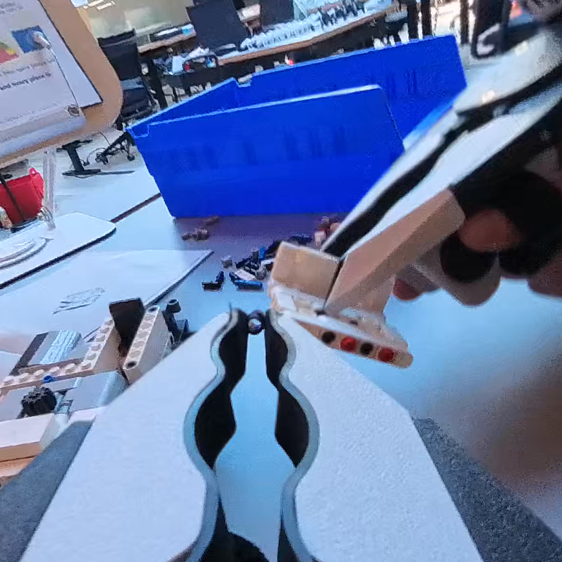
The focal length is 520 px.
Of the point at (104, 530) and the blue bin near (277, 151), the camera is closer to the point at (104, 530).
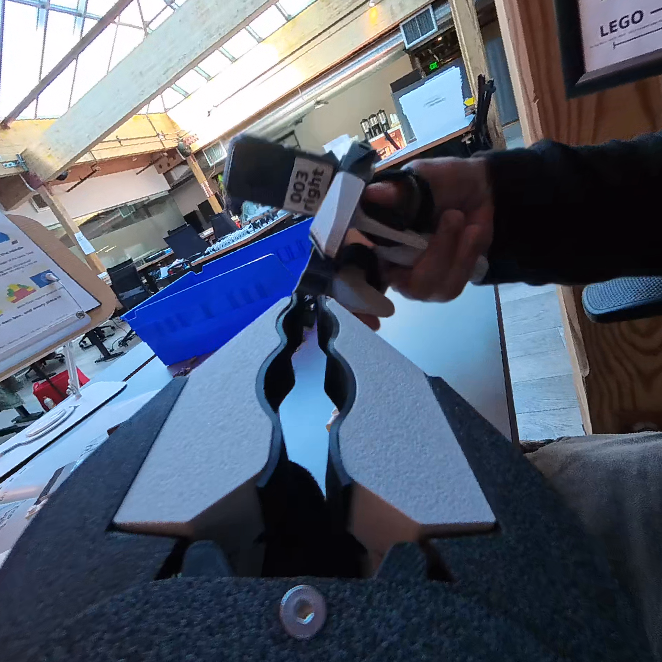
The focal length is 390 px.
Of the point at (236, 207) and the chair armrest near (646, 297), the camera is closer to the chair armrest near (646, 297).
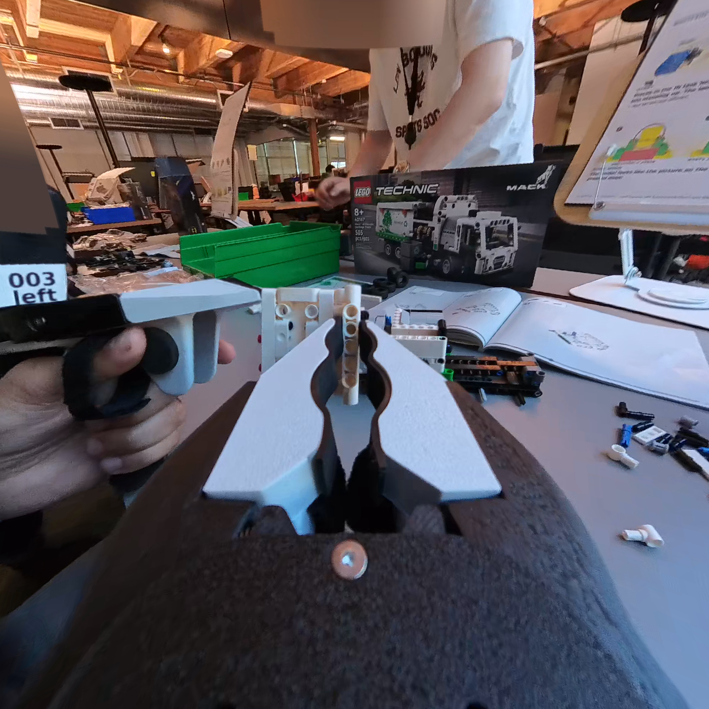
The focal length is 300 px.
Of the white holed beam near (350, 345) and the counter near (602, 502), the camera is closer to the white holed beam.
